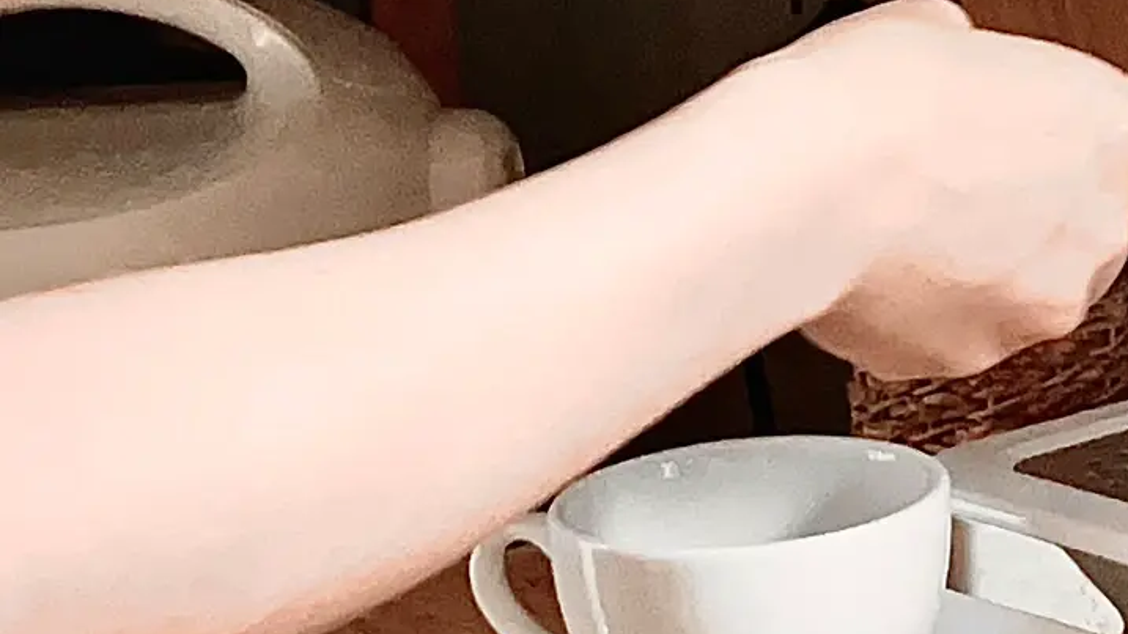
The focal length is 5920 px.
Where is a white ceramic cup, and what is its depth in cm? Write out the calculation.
Position in the image: (738, 601)
Edges: (479, 608), (944, 586)
Apparent span = sqrt((944 - 479)^2 + (608 - 586)^2) = 466 px
Physical span: about 10.5 cm
Distance = focal length * physical span / apparent span = 5920 * 10.5 / 466 = 133.4 cm
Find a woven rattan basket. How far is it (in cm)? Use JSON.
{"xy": [1026, 379], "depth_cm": 153.0}
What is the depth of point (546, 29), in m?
2.15
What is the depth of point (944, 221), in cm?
123.5
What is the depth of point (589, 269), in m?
1.16
